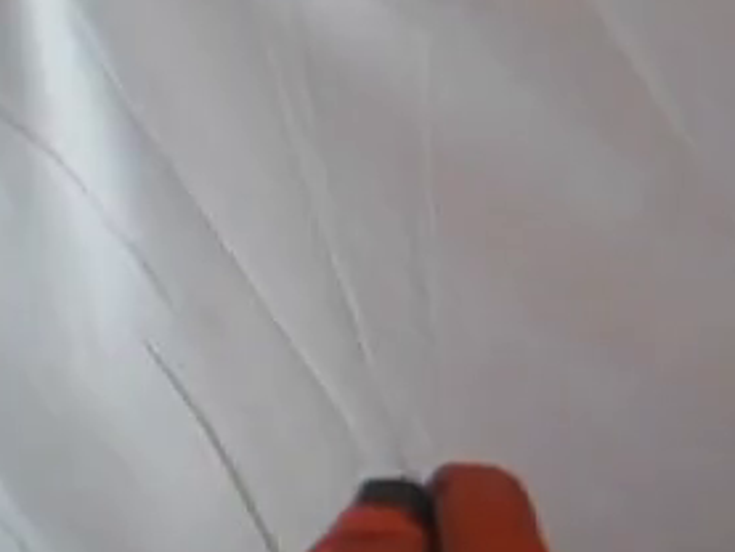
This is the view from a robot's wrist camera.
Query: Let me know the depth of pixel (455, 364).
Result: It's 818 mm away.
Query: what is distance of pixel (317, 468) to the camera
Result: Depth: 865 mm.
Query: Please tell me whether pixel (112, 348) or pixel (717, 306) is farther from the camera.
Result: Pixel (112, 348) is the more distant one.
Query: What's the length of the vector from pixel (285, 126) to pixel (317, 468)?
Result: Around 225 mm, point to point.
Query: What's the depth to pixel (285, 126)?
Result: The depth is 825 mm.
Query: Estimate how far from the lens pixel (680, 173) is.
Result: Its depth is about 747 mm.
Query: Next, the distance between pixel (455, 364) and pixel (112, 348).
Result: About 240 mm, straight-line.
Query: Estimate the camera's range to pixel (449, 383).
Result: I'd say 822 mm.
